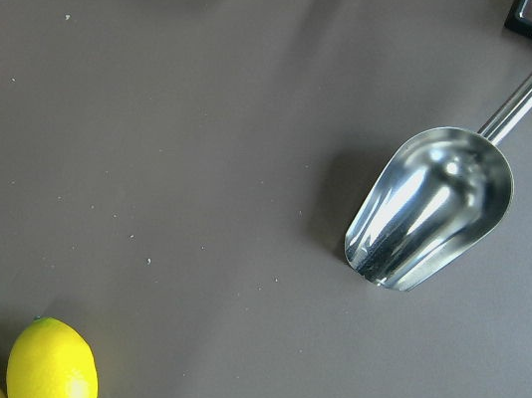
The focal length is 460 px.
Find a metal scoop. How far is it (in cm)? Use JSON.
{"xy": [441, 193], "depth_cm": 39.3}
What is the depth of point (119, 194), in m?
0.42
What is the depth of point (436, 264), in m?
0.38
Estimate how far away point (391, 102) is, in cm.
43.2
